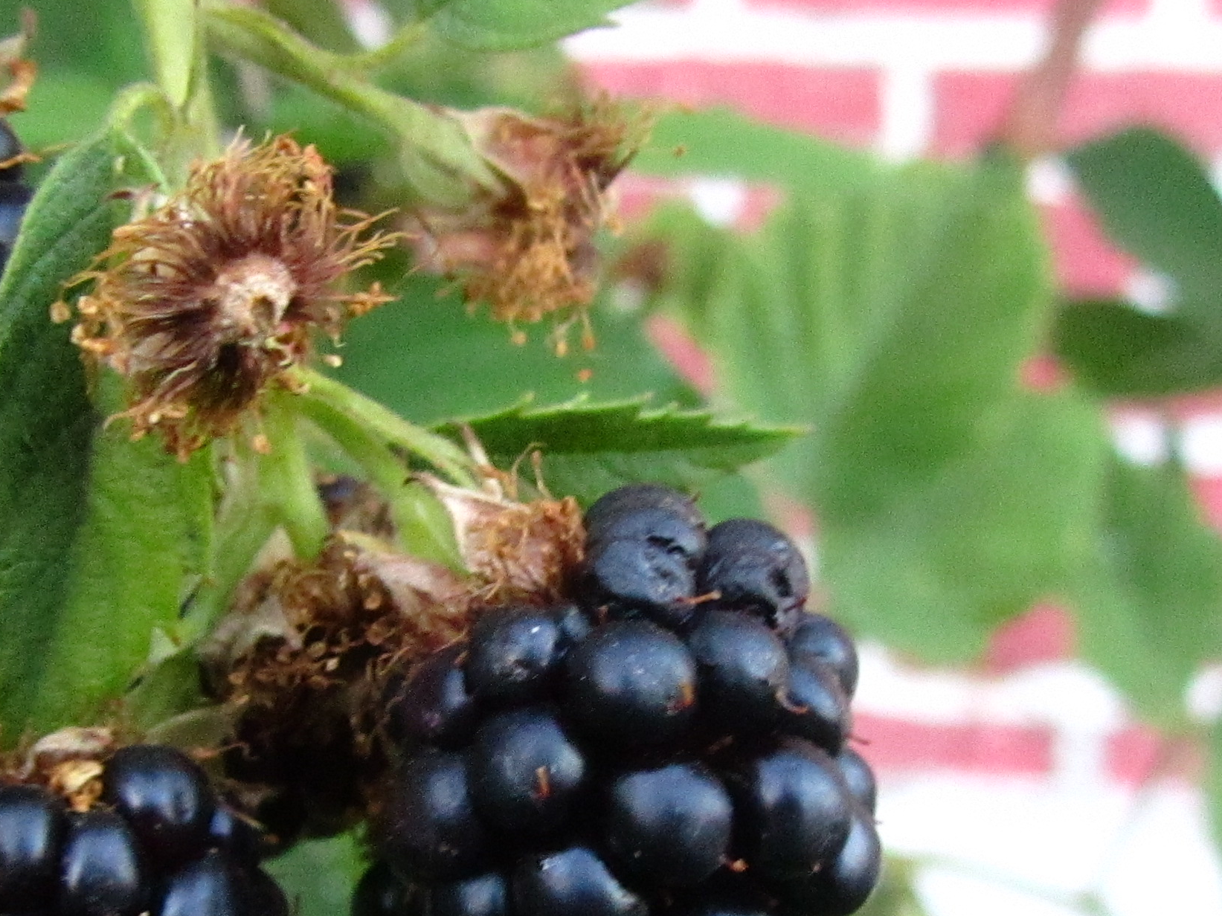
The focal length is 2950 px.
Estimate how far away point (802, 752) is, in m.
0.105
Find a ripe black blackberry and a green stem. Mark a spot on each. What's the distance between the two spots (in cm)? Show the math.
Ripe black blackberry: pixel (631, 833), depth ≈ 10.2 cm
Green stem: pixel (346, 85), depth ≈ 11.0 cm
Offset across the image ≈ 3.0 cm
Depth offset = 11.0 - 10.2 = 0.8 cm
Distance = √(offset across the image² + depth offset²) = √(3.0² + 0.8²) = 3.1 cm
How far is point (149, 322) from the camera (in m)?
0.099
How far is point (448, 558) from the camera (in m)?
0.109
